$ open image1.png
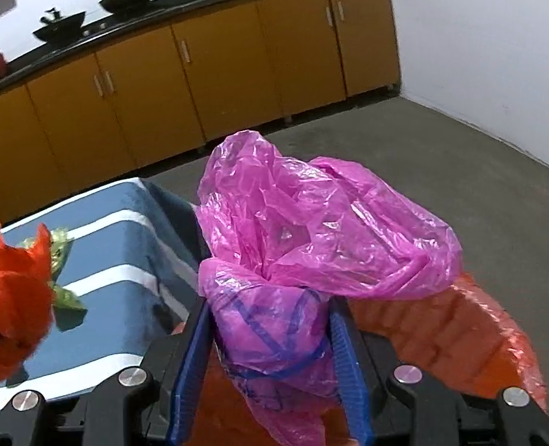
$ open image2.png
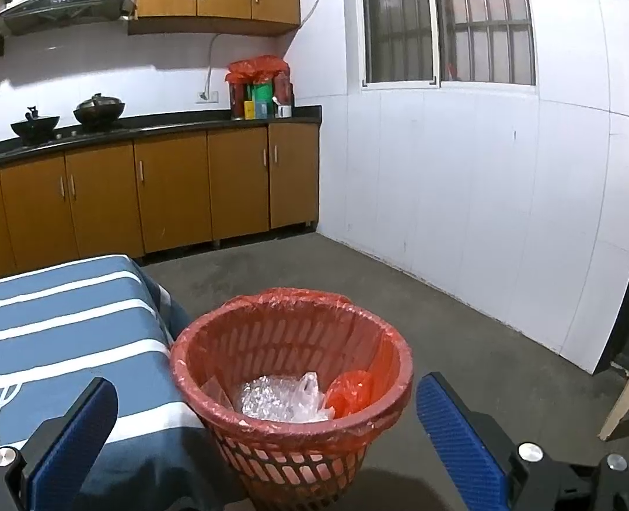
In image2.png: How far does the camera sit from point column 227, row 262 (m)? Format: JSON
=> {"answer_m": 1.978}
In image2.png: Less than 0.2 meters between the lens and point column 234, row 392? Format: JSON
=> {"answer": false}
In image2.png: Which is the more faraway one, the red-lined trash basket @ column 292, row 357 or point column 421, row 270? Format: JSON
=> {"answer": "point column 421, row 270"}
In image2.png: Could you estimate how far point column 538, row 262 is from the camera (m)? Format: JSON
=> {"answer_m": 1.234}
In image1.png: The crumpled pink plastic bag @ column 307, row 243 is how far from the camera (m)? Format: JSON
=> {"answer_m": 0.111}
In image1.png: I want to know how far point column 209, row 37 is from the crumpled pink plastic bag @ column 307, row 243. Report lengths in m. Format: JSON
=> {"answer_m": 1.713}
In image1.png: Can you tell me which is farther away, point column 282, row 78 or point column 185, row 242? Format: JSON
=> {"answer": "point column 282, row 78"}
